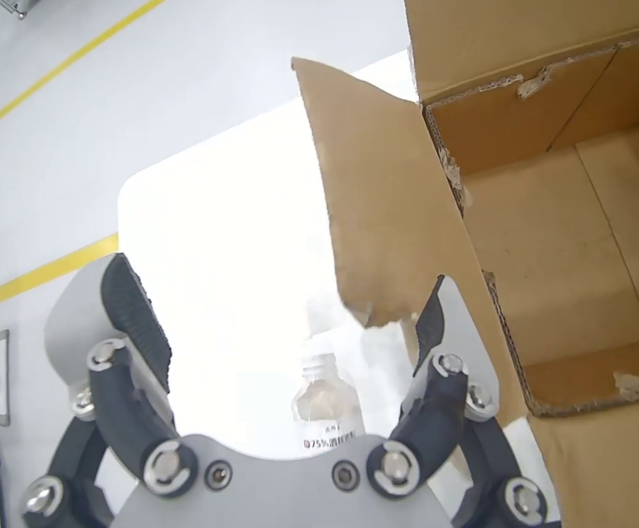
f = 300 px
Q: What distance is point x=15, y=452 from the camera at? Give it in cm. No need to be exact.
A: Roughly 113 cm from the viewpoint.
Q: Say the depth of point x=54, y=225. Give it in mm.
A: 1366 mm from the camera.
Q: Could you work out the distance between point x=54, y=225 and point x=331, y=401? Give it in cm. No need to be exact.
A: I get 176 cm.
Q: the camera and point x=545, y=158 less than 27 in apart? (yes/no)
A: yes
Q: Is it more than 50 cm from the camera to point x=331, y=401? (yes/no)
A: no
